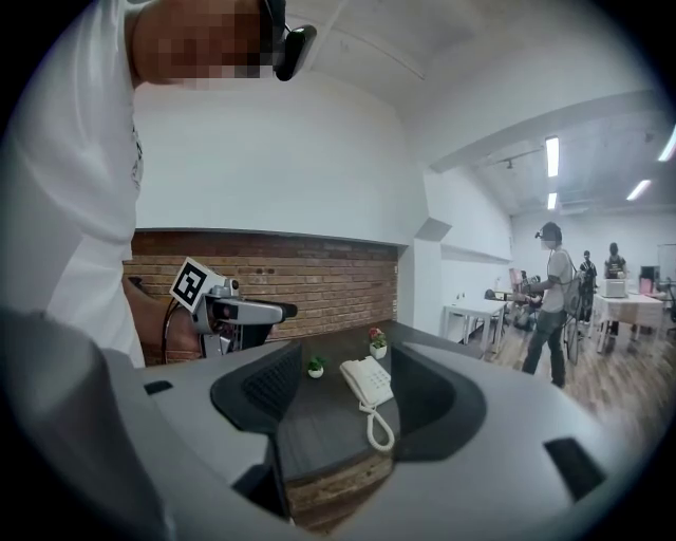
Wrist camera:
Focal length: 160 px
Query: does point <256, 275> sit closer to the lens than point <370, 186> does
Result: yes
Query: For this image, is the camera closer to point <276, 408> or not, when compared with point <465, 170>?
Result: yes
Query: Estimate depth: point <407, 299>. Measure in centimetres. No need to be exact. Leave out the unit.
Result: 130
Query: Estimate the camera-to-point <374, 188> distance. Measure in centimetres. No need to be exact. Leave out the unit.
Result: 113
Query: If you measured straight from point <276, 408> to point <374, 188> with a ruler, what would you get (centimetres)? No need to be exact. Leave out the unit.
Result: 129
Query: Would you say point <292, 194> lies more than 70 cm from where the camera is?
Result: yes
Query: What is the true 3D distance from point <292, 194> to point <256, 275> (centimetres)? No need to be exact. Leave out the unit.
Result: 53
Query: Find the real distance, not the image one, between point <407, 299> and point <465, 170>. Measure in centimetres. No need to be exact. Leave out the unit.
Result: 246
